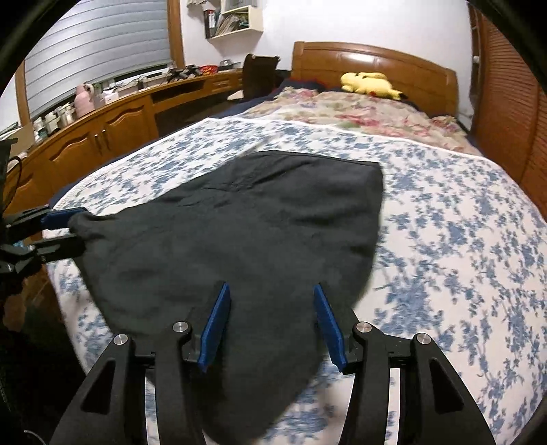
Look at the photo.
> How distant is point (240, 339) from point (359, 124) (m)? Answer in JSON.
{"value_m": 0.863}
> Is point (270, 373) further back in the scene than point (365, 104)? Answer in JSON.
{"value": false}
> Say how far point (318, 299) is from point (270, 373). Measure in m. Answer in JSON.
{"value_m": 0.055}
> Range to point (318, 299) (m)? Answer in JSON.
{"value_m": 0.104}
